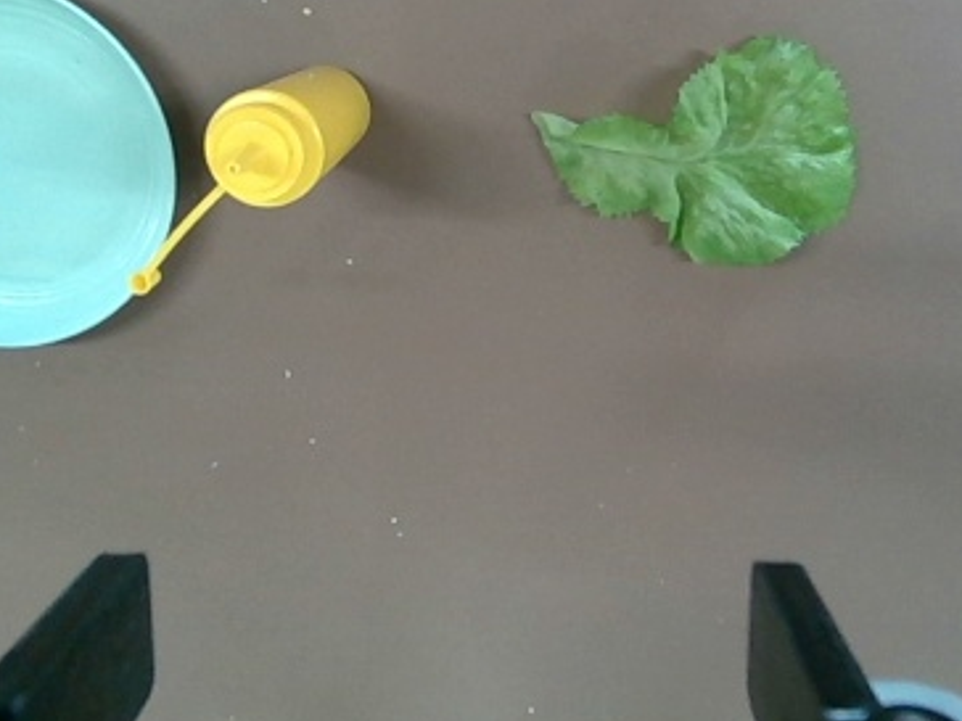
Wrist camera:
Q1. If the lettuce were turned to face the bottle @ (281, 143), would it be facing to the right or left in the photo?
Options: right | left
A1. left

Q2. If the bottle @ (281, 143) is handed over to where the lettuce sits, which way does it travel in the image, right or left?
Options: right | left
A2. right

